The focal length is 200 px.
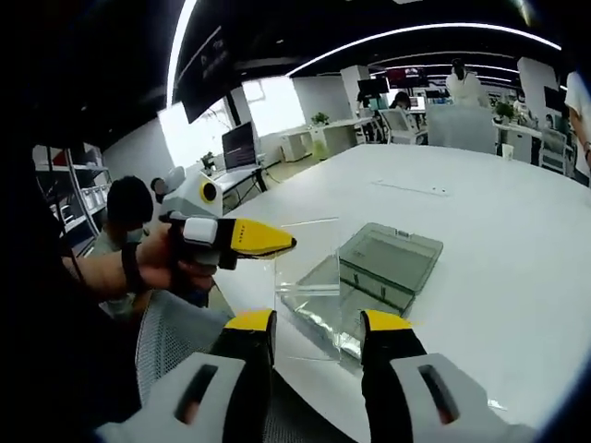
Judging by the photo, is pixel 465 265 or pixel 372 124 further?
pixel 372 124

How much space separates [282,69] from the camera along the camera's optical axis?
4012 millimetres

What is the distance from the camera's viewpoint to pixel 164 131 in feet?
9.67

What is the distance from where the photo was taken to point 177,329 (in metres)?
0.18

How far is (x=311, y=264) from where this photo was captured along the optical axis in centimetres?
14.3

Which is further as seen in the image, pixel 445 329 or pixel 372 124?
pixel 372 124

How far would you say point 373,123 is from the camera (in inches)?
147.28

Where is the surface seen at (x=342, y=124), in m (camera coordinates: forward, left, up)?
(3.662, -0.645, 2.127)

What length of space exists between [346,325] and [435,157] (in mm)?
859

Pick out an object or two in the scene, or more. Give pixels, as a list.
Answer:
- dual guide fixture [375,272]
- white table [499,249]

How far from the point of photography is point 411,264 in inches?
11.48

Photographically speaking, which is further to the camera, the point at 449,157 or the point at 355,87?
the point at 355,87

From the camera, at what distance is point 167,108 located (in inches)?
109.56

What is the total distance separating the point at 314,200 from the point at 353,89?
5.96 meters

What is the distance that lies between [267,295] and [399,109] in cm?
229.6

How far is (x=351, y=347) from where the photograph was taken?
0.23m

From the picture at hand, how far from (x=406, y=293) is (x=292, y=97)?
5.80 m

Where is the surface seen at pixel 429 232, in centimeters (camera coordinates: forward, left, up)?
(37.0, -25.8, -1.4)
